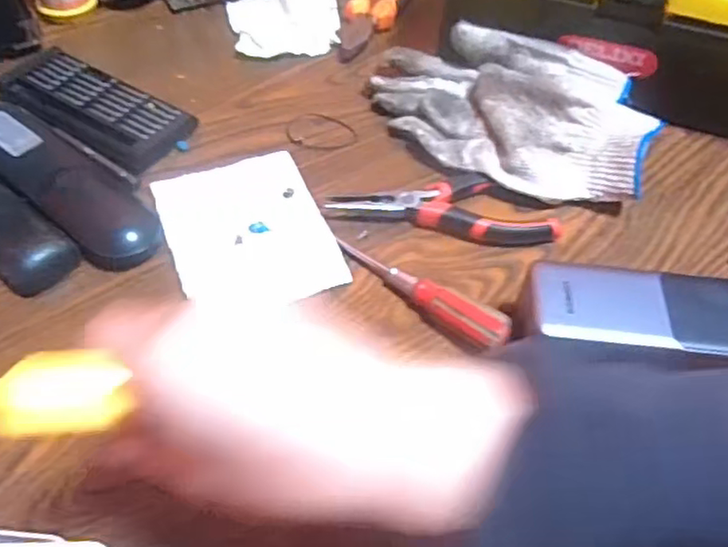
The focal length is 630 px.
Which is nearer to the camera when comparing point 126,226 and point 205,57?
point 126,226

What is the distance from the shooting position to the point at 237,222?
0.42m

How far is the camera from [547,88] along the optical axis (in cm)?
43.9

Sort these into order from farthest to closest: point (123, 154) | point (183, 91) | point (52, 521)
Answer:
point (183, 91) → point (123, 154) → point (52, 521)

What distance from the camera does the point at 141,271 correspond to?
1.319ft

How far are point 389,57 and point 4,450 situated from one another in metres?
0.38

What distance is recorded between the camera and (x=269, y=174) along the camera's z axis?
45.0 cm

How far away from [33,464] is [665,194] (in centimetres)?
44.5

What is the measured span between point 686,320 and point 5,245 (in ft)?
1.31

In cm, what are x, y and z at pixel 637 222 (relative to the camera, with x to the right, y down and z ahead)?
(19.4, -3.7, 44.3)

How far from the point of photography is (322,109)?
495mm

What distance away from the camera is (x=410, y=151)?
477 mm

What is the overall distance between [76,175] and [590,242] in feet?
1.15

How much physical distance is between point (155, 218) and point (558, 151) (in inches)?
11.09

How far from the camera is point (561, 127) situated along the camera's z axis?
44.8cm

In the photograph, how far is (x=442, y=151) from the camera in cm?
45.1

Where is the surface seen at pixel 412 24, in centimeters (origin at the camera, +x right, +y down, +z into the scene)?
(4.7, -24.2, 59.8)

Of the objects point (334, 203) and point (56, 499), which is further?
point (334, 203)

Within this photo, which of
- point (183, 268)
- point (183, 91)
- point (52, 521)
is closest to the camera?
point (52, 521)

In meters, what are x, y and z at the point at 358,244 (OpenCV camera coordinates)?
(-0.004, -0.020, 0.416)

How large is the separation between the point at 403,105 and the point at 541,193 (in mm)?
129

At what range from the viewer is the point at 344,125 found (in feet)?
1.59

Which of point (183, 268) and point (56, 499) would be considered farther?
point (183, 268)
